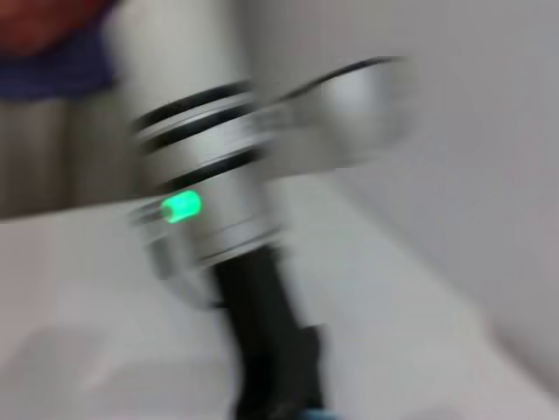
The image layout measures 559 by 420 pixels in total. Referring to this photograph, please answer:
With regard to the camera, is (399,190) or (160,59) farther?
(399,190)

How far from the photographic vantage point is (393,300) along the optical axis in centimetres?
60.7

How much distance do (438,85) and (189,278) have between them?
350mm

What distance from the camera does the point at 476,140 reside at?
54.9cm

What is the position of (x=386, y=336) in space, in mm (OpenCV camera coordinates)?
(106, 131, 558)

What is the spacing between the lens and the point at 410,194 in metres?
0.66

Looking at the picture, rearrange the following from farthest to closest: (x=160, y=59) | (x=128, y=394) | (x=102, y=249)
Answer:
1. (x=102, y=249)
2. (x=128, y=394)
3. (x=160, y=59)

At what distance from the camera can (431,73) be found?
58.0 centimetres

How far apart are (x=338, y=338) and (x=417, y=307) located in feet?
0.37

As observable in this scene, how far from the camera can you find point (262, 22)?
0.86 meters

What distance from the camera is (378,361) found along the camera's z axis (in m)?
0.53

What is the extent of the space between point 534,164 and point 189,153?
356 mm

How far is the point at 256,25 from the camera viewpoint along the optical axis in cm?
88.3

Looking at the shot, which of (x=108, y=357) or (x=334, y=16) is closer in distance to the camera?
(x=108, y=357)

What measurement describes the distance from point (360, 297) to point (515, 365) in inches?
6.81

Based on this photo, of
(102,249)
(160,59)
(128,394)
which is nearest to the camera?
(160,59)

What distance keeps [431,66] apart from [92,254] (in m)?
0.45

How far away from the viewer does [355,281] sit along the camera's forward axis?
0.63m

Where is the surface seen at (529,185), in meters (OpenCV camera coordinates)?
(0.232, -0.025, 0.508)

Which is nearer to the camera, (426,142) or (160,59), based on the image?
(160,59)

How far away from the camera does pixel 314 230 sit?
0.71 m

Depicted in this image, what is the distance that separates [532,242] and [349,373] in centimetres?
21.9

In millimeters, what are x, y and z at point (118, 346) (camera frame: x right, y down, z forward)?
(-161, 131, 514)
